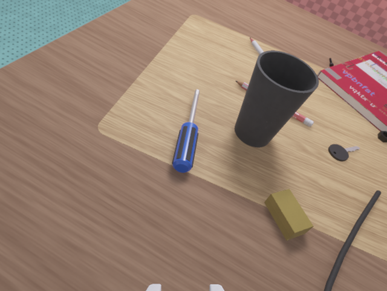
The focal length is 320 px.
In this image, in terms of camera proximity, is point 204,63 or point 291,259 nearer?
point 291,259

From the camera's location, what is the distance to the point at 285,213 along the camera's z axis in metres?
0.323

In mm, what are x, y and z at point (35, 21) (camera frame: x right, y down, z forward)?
(-834, -655, 1662)

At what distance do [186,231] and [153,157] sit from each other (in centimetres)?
9.1

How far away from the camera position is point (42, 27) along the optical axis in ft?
5.396

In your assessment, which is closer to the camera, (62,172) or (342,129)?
(62,172)

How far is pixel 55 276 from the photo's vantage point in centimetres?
25.3

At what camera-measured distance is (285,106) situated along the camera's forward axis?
336mm

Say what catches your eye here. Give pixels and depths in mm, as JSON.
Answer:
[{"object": "block", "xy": [288, 214], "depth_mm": 324}, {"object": "nut", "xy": [383, 136], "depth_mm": 470}, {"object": "screwdriver", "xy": [187, 141], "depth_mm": 350}, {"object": "cup", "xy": [272, 98], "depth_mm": 332}, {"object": "key", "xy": [340, 151], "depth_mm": 431}, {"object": "book", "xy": [361, 86], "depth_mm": 537}]

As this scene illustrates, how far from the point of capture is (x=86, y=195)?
0.995 ft

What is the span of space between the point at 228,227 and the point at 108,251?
0.118 metres

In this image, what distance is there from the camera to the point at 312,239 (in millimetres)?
334

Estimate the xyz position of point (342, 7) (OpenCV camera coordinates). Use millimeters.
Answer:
(371, -341, 782)

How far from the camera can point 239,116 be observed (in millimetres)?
391

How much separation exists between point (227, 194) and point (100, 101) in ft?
0.621

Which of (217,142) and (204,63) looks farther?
(204,63)

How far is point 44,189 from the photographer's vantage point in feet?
0.975

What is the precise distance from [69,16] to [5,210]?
69.18 inches
